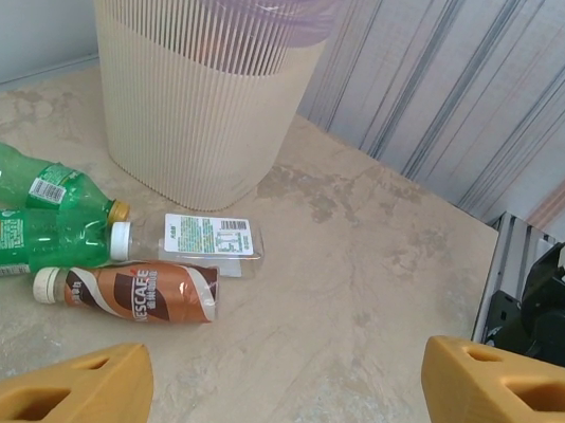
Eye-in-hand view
> the spot at (x=364, y=415) further from lens than the spot at (x=107, y=103)
No.
> The spot at (x=445, y=24) — depth?
629 mm.
> Give me the depth of the spot at (x=279, y=103).
452 mm.
> How far is the spot at (x=279, y=103) away from the spot at (x=383, y=391)?
320 mm.
> What is the distance between the spot at (x=473, y=20) and the spot at (x=412, y=168), measured point to point?
266 mm.
